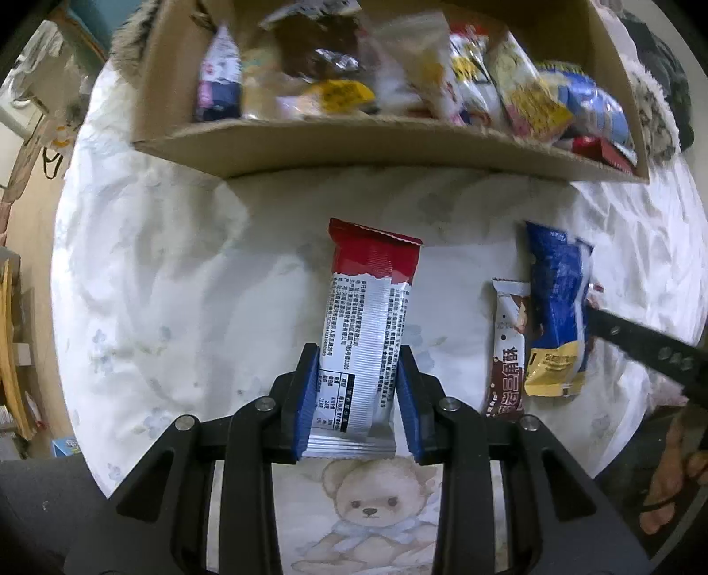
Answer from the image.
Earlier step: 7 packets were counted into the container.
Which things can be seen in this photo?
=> A cardboard box of packaged snacks, a few loose snack packets, a pale patterned cloth and black-and-blue grippers are in view.
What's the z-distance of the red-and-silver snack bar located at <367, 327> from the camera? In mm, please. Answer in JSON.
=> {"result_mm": 107}
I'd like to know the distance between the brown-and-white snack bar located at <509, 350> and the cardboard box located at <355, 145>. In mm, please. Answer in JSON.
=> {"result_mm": 132}
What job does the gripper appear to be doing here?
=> Picking up or sorting packaged snacks
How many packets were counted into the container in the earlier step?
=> 7 packets
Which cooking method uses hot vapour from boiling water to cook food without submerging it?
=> Steaming
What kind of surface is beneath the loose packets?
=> They are lying on a white, wrinkled cloth with faint printed patterns.
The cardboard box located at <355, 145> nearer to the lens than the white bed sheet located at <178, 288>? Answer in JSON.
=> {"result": true}
